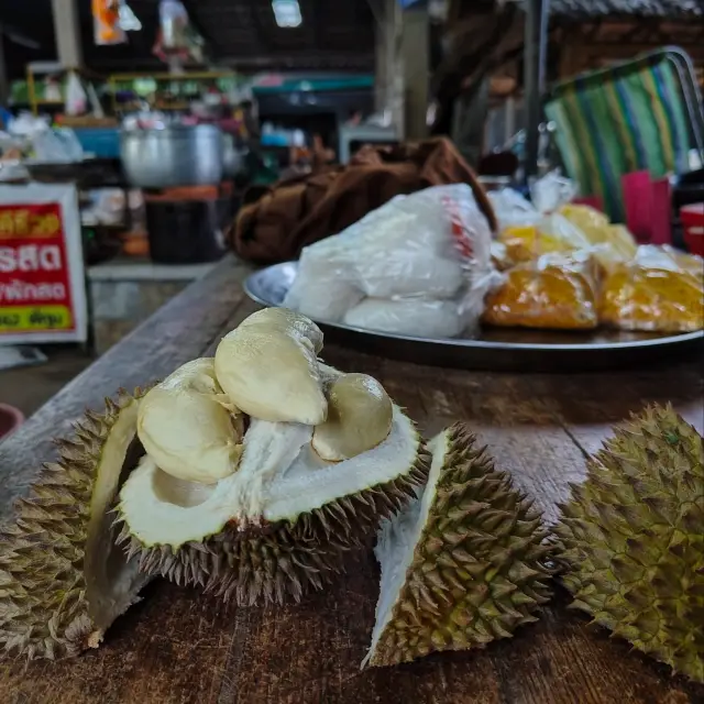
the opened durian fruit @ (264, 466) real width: 15.6cm
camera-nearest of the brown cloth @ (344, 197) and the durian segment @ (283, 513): the durian segment
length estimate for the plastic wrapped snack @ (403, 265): 20.2cm
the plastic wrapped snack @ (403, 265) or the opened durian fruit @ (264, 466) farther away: the plastic wrapped snack
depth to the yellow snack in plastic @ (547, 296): 97.1cm
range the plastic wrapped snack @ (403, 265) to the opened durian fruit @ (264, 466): 44.5cm
